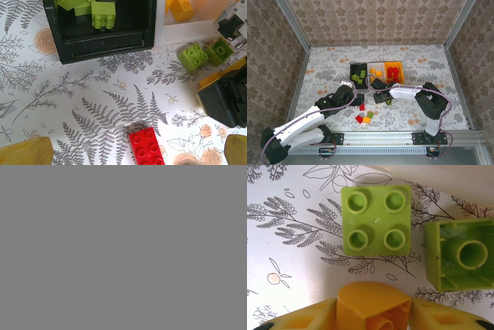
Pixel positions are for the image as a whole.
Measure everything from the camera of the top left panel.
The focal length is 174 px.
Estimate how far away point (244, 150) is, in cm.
7.8
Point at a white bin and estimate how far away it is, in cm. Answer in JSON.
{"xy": [187, 28], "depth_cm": 24.0}
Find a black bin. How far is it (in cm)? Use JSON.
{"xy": [103, 47], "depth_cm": 21.3}
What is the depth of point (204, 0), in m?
0.28
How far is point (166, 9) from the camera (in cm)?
27.3
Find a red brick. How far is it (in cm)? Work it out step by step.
Position in the image: (145, 150)
Opposite edges: (133, 155), (159, 146)
Size in pixels = sqrt((159 - 133)**2 + (155 - 146)**2) = 28 px
Actual size ~ 3.2 cm
Distance = focal length * actual size / size in pixels = 174 * 3.2 / 28 = 19.9 cm
